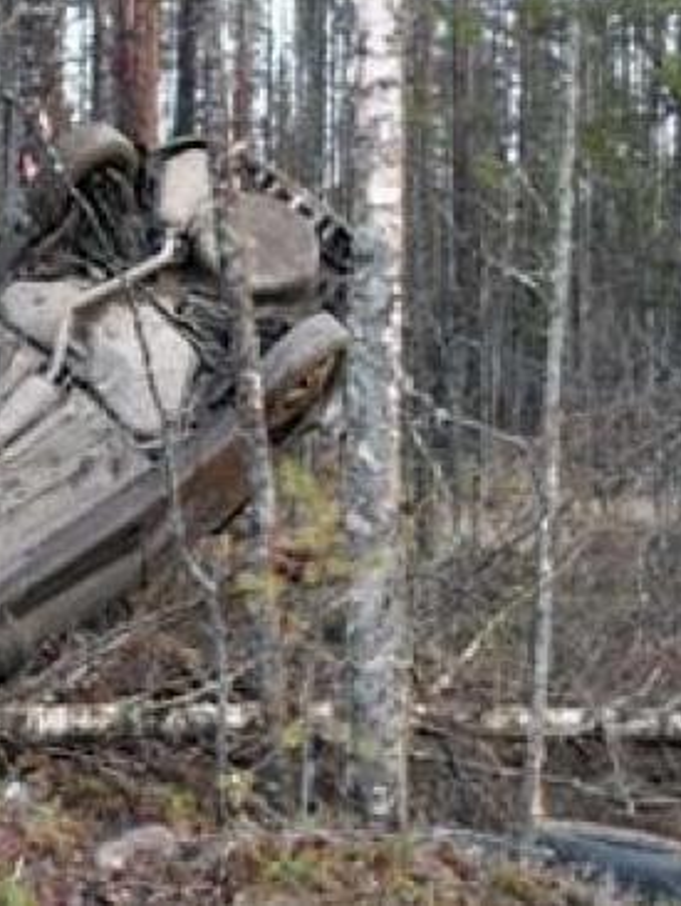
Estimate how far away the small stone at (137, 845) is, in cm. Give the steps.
Opposite edges: (93, 860), (180, 834)
True span ≈ 22.3 cm
Span in pixels = √((180 − 93)² + (860 − 834)²) = 91 px
Focal length ≈ 1880 px
Distance = focal length × true span / span in pixels = 1880 × 22.3 / 91 = 460.7 cm
